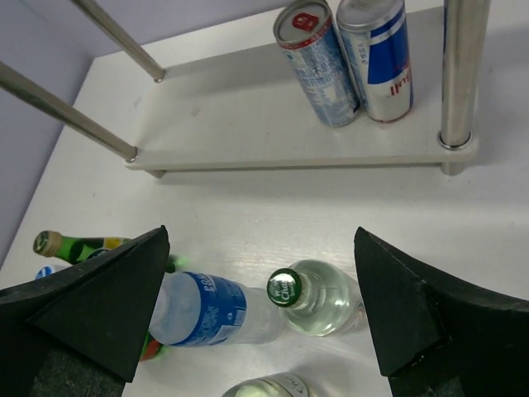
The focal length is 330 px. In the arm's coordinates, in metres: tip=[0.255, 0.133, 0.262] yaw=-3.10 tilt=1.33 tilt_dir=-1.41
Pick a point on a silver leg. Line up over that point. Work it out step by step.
Silver leg: pixel (465, 16)
Spot straight below the gripper: (344, 283)
Gap right in the picture ≈ 0.113 m
Gap up in the picture ≈ 0.129 m
Picture right, in the arm's axes = (cos(yaw), sin(yaw)) = (cos(-3.10), sin(-3.10)) = (-0.999, -0.042)
Picture up, in the arm's axes = (-sin(yaw), cos(yaw)) = (0.042, -0.999)
Move = gap right × picture right + gap up × picture up = 0.113 × (-0.999, -0.042) + 0.129 × (0.042, -0.999) = (-0.107, -0.134) m
Goal = tip + move = (0.255, 0.133) + (-0.107, -0.134) = (0.148, -0.001) m
Length of the move = √((-0.107)² + (-0.134)²) = 0.171 m
Lined up before moving (within 0.02 m)? 0.171 ≥ 0.02, so no
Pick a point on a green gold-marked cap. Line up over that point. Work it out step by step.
Green gold-marked cap: pixel (46, 244)
Spot straight below the gripper: (344, 283)
Gap right in the picture ≈ -0.295 m
Gap up in the picture ≈ 0.049 m
Picture right, in the arm's axes = (cos(yaw), sin(yaw)) = (cos(-3.10), sin(-3.10)) = (-0.999, -0.042)
Picture up, in the arm's axes = (-sin(yaw), cos(yaw)) = (0.042, -0.999)
Move = gap right × picture right + gap up × picture up = -0.295 × (-0.999, -0.042) + 0.049 × (0.042, -0.999) = (0.297, -0.037) m
Goal = tip + move = (0.255, 0.133) + (0.297, -0.037) = (0.552, 0.096) m
Length of the move = √(0.297² + (-0.037)²) = 0.299 m
Lined up before moving (within 0.02 m)? 0.299 ≥ 0.02, so no
